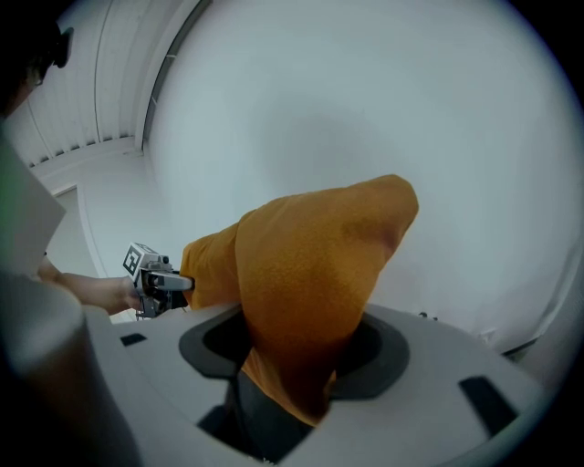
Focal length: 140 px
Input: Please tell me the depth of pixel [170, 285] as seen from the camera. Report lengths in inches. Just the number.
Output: 7.6
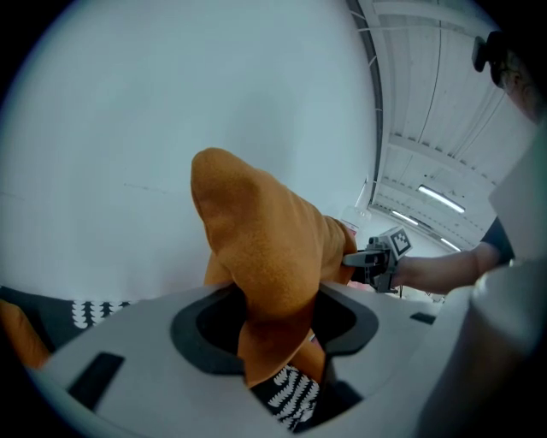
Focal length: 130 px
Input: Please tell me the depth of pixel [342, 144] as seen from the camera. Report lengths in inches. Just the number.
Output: 30.1
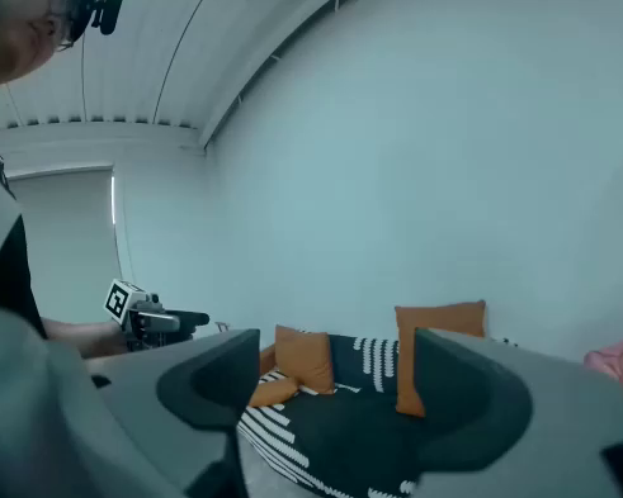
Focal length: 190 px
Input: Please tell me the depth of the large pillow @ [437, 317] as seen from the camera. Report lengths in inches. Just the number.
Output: 25.7
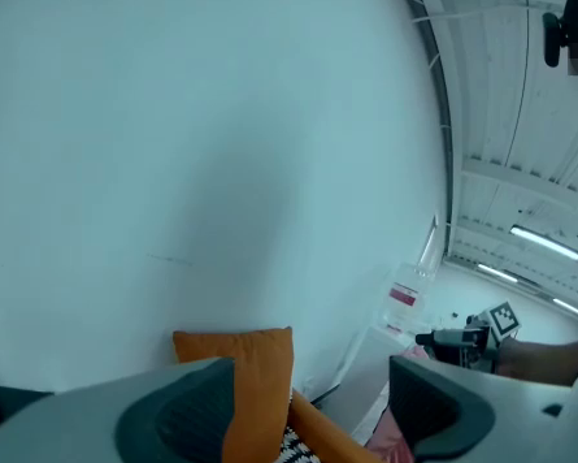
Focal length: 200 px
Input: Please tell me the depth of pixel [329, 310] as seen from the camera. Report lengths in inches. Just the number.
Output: 33.9
